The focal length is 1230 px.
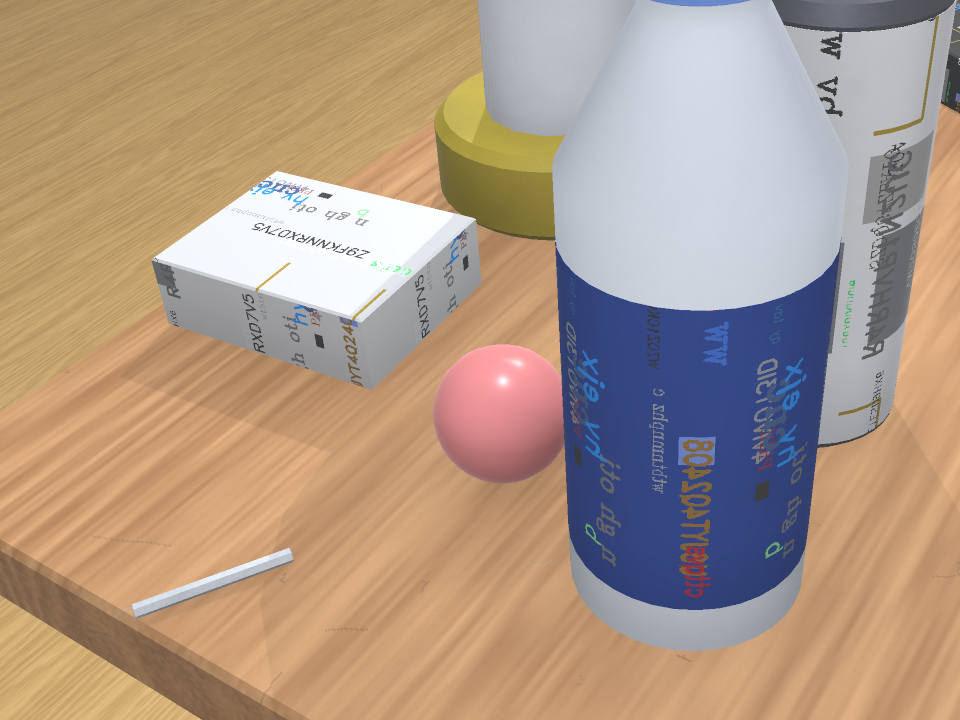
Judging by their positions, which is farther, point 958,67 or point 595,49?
point 958,67

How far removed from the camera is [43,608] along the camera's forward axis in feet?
1.183

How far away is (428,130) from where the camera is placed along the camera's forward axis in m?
0.550

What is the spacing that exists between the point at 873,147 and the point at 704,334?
0.281 feet

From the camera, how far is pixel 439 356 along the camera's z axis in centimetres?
41.2

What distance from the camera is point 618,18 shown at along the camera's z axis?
0.441 metres

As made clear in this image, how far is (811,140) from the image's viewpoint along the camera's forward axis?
0.238 m

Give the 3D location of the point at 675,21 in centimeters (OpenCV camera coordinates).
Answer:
(3.6, -6.3, 22.9)

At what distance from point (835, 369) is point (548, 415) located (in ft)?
0.263

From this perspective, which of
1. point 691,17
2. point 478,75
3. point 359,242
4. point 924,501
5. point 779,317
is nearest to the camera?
point 691,17

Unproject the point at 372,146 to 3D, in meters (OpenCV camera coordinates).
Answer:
(-0.195, -0.387, 2.229)

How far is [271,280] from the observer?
1.329ft

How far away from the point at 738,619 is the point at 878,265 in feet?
0.325

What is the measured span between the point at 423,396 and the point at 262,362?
0.199 ft

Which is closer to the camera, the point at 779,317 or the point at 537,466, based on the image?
the point at 779,317

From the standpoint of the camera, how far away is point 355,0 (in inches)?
111.62

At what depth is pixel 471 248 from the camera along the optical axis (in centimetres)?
43.1
